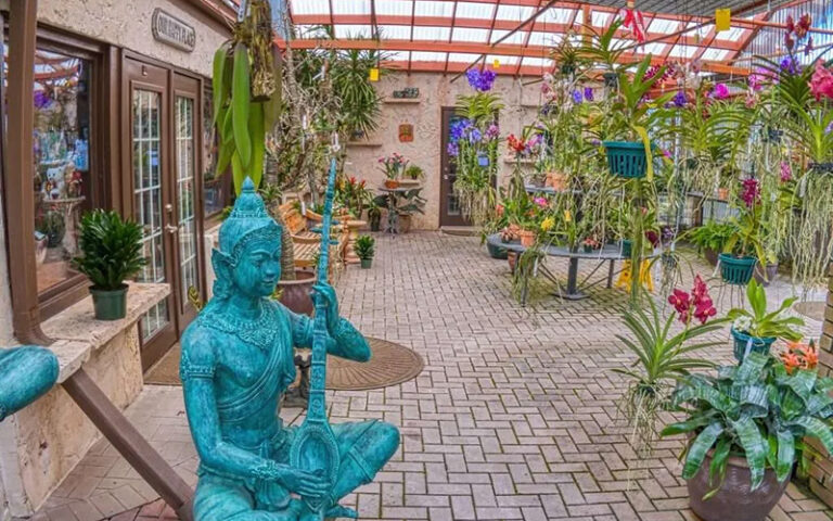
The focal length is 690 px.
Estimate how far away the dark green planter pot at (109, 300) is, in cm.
336.5
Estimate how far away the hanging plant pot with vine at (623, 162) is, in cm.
361.5
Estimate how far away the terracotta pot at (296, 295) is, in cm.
547.7
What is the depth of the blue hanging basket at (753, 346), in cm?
347.9
